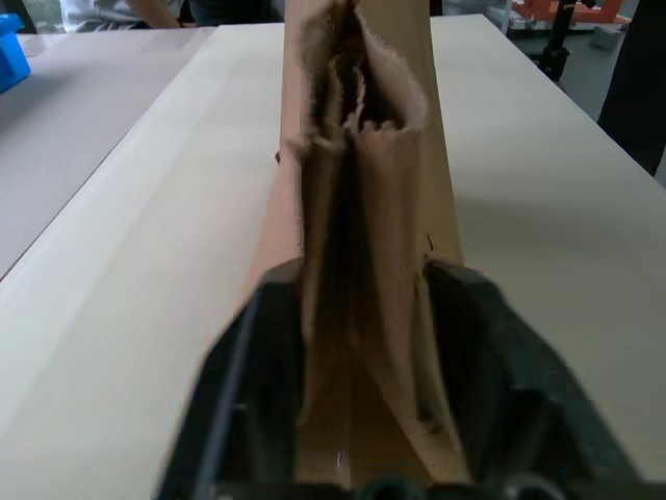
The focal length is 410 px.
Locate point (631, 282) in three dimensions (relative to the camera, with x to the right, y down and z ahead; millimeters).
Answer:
(140, 15, 190)

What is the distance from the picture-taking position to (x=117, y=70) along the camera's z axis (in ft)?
1.58

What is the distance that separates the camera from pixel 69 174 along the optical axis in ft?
1.01

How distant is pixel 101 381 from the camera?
171 mm

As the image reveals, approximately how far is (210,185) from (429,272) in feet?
0.74

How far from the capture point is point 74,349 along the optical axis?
18.5 cm

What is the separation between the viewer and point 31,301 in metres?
0.21

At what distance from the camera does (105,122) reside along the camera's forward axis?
1.228 ft

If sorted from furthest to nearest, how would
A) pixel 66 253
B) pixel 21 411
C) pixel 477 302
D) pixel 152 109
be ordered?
1. pixel 152 109
2. pixel 66 253
3. pixel 21 411
4. pixel 477 302

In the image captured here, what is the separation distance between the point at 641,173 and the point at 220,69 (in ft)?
1.36

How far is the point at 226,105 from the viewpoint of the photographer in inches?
15.14

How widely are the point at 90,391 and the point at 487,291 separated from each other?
6.54 inches

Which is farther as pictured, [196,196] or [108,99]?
[108,99]

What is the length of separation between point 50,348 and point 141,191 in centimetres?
13.1

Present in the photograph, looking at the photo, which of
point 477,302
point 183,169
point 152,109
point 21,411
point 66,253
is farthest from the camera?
point 152,109

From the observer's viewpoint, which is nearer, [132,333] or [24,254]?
[132,333]

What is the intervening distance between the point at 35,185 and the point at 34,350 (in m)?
0.17

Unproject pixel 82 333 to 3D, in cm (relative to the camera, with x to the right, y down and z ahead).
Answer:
(-11.7, 3.9, 19.1)

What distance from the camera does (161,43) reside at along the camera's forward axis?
0.56 meters

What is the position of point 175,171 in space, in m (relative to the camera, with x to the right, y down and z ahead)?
(-0.115, -0.059, 0.301)

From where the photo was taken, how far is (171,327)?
19.2 cm

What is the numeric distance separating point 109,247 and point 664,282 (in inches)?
11.43

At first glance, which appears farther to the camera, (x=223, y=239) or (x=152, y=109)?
(x=152, y=109)
